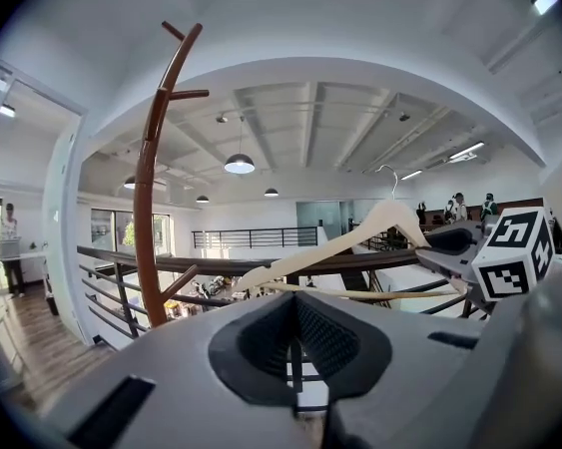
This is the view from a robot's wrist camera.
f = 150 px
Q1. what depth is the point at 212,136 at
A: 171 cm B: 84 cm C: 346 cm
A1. C: 346 cm

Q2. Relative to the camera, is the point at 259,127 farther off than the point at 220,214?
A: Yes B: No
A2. B: No

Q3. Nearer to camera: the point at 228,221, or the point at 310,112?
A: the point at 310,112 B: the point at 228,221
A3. A: the point at 310,112

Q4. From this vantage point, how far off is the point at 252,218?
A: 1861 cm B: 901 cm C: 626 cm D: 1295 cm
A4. C: 626 cm

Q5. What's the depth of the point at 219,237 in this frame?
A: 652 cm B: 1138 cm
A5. A: 652 cm

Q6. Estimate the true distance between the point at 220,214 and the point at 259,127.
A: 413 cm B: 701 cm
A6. A: 413 cm

